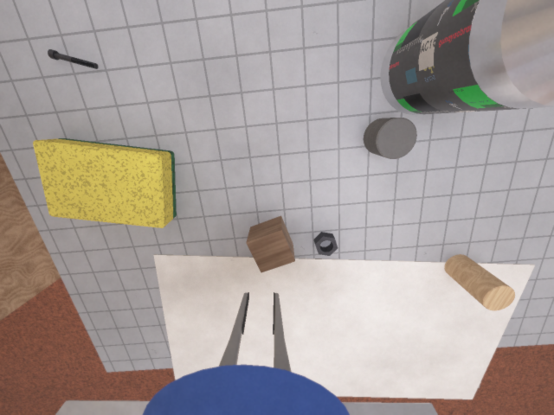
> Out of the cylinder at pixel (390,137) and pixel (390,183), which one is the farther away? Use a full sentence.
When the cylinder at pixel (390,137) and pixel (390,183) are compared by camera distance, the farther is pixel (390,183).
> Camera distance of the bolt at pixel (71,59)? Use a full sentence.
From the viewpoint of this photo, the bolt at pixel (71,59) is 0.175 metres away.
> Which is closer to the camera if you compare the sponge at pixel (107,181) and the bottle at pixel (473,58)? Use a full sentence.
When the sponge at pixel (107,181) and the bottle at pixel (473,58) are compared by distance to the camera, the closer is the bottle.
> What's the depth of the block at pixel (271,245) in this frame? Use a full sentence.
Along the camera's viewing axis, the block at pixel (271,245) is 0.197 metres out.
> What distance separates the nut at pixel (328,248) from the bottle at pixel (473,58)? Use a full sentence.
The vector from the nut at pixel (328,248) to the bottle at pixel (473,58) has a length of 0.168 metres.
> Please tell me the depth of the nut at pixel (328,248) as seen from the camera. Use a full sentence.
From the viewpoint of this photo, the nut at pixel (328,248) is 0.228 metres away.
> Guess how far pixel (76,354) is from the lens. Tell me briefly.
Measured from the camera, pixel (76,354) is 1.509 metres away.
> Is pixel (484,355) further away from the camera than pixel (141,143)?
Yes.
